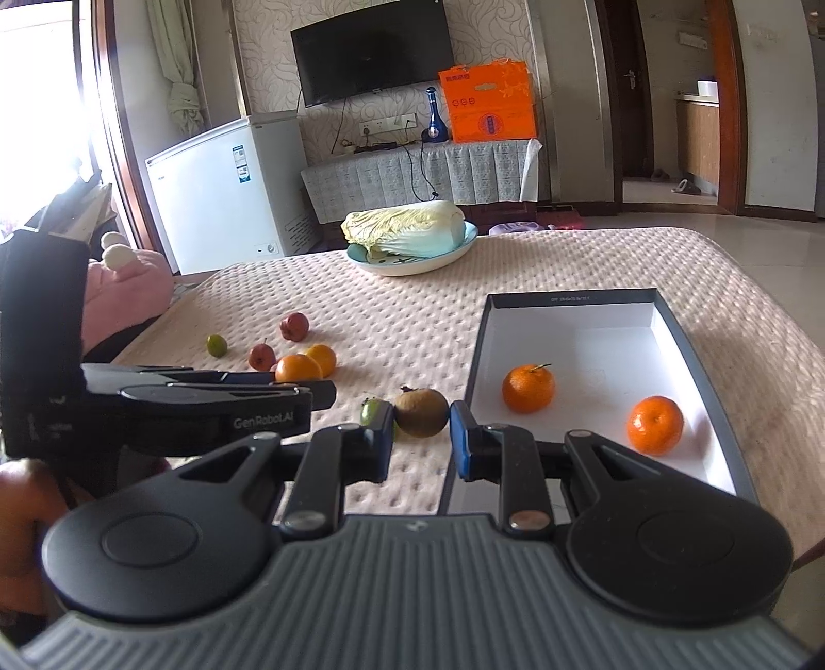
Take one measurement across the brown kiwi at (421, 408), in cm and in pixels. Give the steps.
Real span: about 1.8 cm
Edges: (419, 388), (424, 437)
Span in pixels = sqrt((424 - 419)^2 + (437 - 388)^2) = 49 px
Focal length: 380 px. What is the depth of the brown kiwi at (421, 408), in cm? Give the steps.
Depth = focal length * real span / span in pixels = 380 * 1.8 / 49 = 14.0 cm
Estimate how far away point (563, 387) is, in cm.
29.1
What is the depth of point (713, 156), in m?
2.091
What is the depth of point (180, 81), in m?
1.861
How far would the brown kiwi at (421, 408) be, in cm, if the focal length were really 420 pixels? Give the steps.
Depth = focal length * real span / span in pixels = 420 * 1.8 / 49 = 15.4 cm
